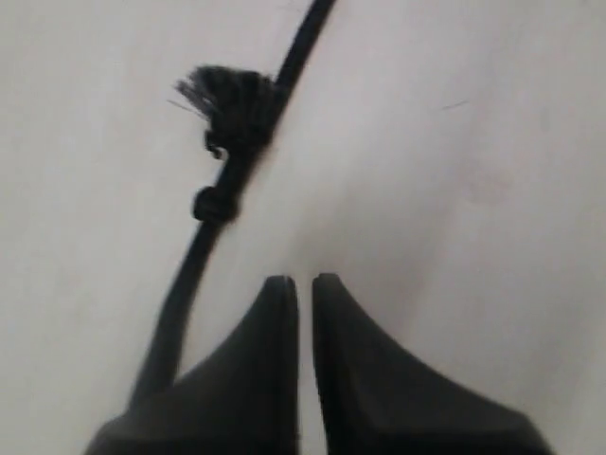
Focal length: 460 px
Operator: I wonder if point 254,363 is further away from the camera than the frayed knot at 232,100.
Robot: no
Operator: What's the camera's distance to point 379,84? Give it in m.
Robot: Depth: 0.21 m.
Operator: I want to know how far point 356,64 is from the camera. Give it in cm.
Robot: It's roughly 21 cm from the lens.
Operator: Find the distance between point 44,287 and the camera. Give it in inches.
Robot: Estimated at 9 in.
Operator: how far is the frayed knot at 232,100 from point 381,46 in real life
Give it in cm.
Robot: About 7 cm apart.
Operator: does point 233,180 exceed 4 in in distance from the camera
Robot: yes
